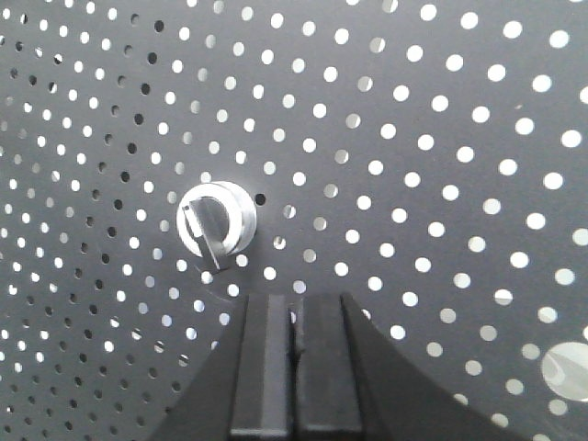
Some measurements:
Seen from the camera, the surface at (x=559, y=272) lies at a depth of 18.2 centimetres.
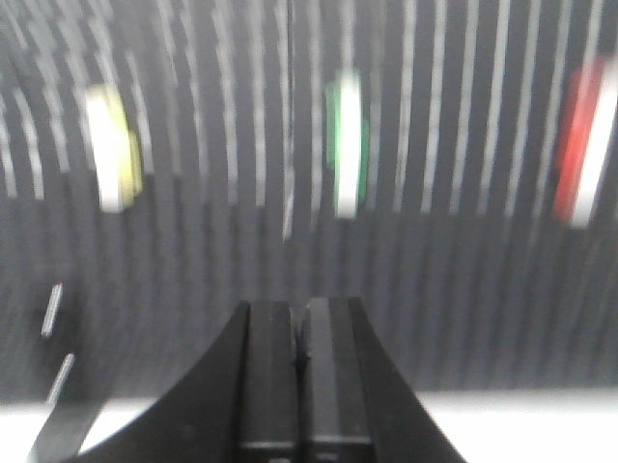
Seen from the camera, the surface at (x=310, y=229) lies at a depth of 28.0 centimetres.
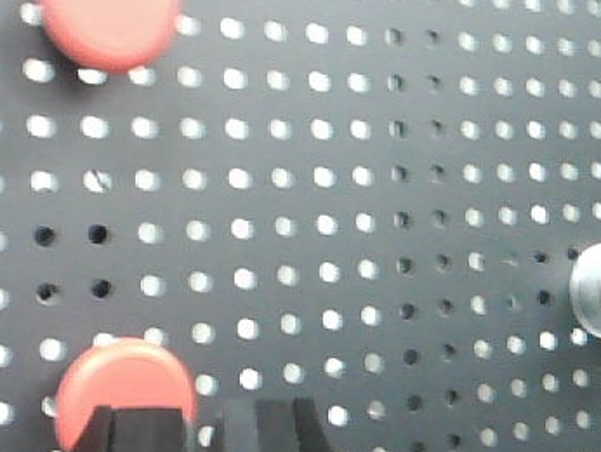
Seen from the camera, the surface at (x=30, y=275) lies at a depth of 23.6 centimetres.
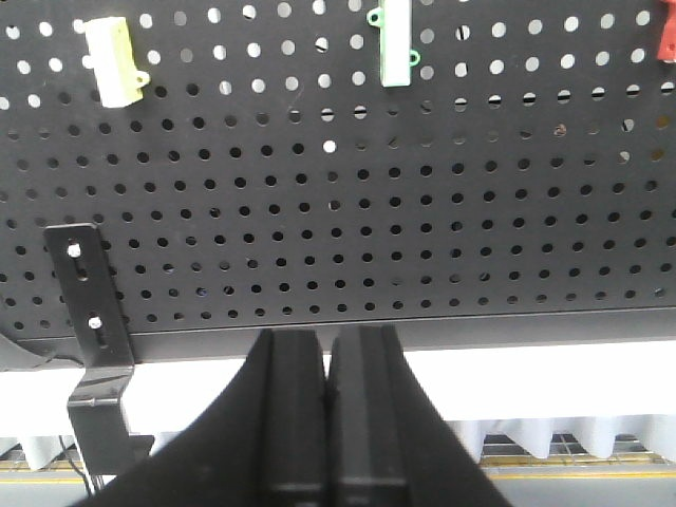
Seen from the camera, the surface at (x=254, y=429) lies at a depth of 7.4 centimetres.
